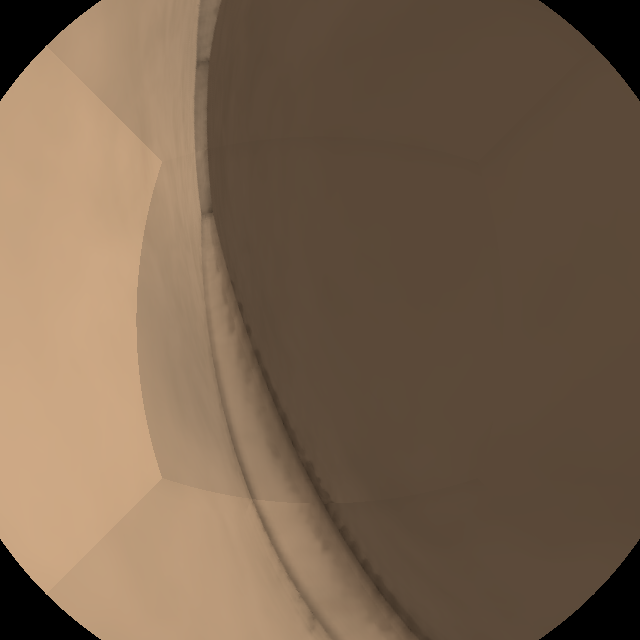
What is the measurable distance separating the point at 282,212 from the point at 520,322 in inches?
11.38

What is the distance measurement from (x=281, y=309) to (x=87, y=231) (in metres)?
0.334

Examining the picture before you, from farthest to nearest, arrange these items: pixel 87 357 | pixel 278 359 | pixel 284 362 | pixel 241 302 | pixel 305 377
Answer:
pixel 241 302
pixel 278 359
pixel 284 362
pixel 305 377
pixel 87 357

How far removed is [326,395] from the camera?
308 millimetres

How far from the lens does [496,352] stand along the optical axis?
3.21 inches

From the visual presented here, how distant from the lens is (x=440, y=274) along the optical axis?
0.102 metres

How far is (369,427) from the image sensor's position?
0.212 metres

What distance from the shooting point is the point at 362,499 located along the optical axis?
0.946 feet

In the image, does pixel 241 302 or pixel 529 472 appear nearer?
pixel 529 472

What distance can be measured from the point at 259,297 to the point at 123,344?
408 mm

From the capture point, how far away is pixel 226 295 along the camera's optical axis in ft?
5.768

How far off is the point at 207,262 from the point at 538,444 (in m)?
2.618

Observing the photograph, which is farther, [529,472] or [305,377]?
[305,377]

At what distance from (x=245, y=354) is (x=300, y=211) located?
118.2 cm

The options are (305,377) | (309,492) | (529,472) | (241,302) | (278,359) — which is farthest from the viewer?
(241,302)

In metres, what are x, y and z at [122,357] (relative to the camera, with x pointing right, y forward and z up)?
(-0.249, 0.218, -0.047)

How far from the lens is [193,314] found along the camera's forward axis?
0.947 metres

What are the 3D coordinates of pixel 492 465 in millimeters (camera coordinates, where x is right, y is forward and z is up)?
(94, 85, -79)

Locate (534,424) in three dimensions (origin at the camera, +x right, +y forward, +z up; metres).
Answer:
(0.093, 0.064, -0.046)

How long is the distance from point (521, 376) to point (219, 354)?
139.7cm

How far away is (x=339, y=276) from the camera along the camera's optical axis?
0.195m

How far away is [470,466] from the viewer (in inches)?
3.94

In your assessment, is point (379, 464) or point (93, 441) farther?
point (379, 464)
